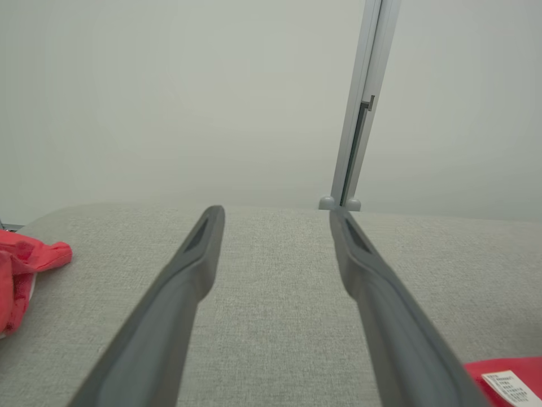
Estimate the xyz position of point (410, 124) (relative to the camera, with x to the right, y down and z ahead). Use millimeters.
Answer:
(329, -187, 629)

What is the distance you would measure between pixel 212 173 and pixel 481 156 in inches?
26.79

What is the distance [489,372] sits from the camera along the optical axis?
0.180 meters

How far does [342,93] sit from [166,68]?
391 mm

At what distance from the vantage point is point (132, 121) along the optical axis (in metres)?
0.671

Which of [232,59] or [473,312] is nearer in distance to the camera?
[473,312]

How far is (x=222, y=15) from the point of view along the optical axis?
1.792ft

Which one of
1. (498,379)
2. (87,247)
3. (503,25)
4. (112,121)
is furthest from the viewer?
(112,121)

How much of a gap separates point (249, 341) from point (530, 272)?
333 mm

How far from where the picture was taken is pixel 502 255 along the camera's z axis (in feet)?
1.089

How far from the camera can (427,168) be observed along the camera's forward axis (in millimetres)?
681

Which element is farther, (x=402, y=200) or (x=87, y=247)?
(x=402, y=200)

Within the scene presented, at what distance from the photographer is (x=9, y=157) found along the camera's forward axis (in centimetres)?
74.4

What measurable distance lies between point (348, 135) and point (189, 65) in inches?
15.40

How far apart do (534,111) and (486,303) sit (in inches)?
23.73

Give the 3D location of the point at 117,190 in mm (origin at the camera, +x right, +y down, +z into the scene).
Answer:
(-418, -36, 771)

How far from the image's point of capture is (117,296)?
0.871 feet

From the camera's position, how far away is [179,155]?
2.318 feet

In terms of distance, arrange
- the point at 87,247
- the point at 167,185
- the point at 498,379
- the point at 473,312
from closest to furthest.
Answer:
the point at 498,379, the point at 473,312, the point at 87,247, the point at 167,185

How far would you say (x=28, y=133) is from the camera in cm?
70.5

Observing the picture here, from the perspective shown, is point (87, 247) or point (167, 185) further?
point (167, 185)

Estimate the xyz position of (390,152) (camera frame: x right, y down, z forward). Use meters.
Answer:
(0.297, -0.126, 0.668)

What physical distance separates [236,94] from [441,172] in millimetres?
543
